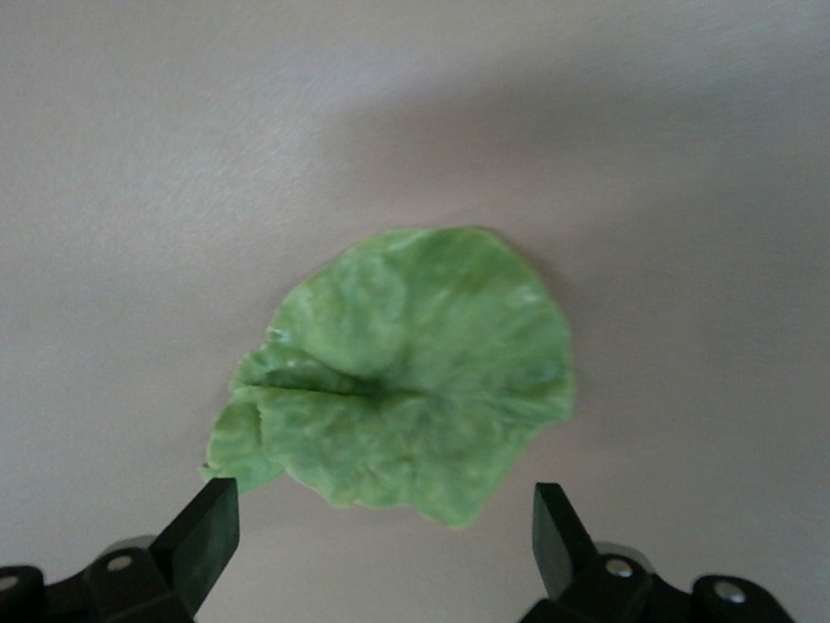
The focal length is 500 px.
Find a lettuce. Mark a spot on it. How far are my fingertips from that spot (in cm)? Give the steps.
Where the fingertips would meet: at (387, 507), depth ≈ 16.4 cm
Lettuce: at (403, 390), depth ≈ 18.4 cm
Ahead = object depth - fingertip depth = 18.4 - 16.4 = 2.0 cm
Right of the fingertips ≈ 0.5 cm
Down from the fingertips ≈ -3.6 cm
Straight-line distance = √(ahead² + right² + down²) = √(2.0² + 0.5² + (-3.6)²) = 4.1 cm
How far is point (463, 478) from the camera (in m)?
0.192
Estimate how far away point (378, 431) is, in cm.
18.3
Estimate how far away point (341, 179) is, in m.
0.170
